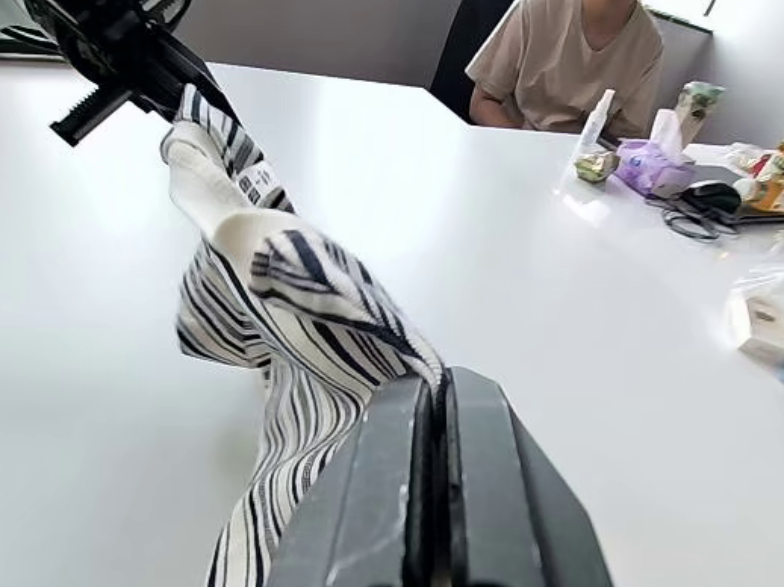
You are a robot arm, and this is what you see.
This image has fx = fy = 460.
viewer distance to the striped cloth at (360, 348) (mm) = 95
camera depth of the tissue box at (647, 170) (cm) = 83
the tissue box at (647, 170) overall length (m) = 0.14
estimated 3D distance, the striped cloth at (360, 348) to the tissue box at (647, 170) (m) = 0.89
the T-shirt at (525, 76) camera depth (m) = 1.18
